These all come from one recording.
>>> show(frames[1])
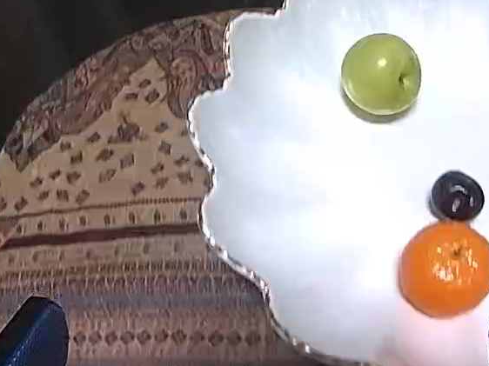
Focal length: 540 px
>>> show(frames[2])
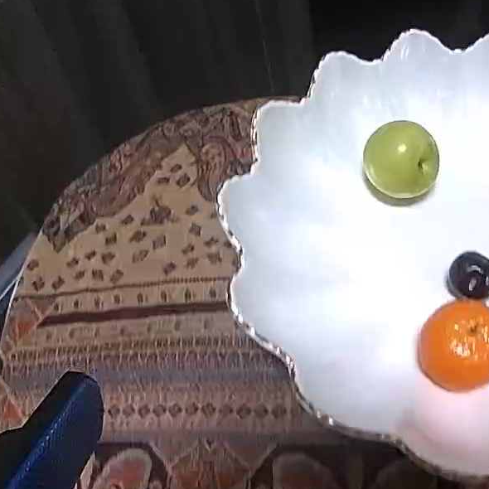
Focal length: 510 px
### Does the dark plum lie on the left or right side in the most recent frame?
Right.

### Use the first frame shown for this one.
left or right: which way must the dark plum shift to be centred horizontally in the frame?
Left.

